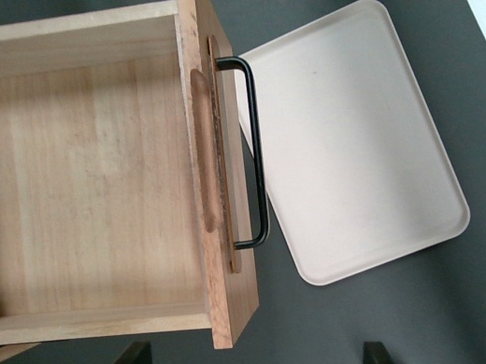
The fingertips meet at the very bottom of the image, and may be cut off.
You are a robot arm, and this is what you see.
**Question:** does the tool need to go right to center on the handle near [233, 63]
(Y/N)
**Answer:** N

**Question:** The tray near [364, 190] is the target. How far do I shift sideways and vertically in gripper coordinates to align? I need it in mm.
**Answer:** right: 143 millimetres and up: 53 millimetres

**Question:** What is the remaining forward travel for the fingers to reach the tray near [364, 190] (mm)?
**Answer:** 413 millimetres

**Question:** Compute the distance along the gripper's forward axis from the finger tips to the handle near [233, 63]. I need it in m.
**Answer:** 0.176 metres

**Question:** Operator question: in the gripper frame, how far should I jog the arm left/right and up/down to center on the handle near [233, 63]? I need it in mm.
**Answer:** left: 28 millimetres and up: 171 millimetres

